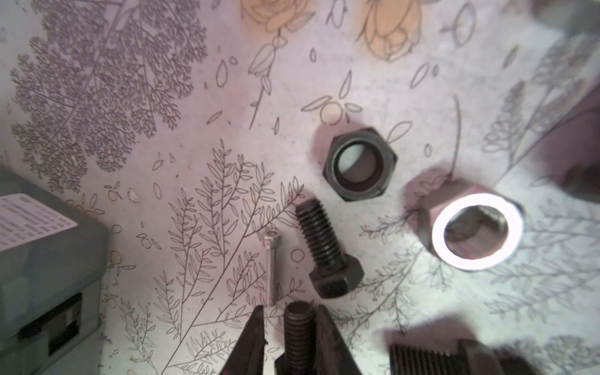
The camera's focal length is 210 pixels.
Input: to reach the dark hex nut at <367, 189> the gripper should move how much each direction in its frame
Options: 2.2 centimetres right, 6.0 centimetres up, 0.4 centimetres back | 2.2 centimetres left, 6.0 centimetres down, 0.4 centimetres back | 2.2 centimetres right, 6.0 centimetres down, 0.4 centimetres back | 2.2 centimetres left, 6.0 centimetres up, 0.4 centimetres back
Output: 2.2 centimetres right, 6.0 centimetres up, 0.4 centimetres back
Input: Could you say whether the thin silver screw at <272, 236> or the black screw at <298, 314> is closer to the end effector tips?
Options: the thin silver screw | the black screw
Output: the black screw
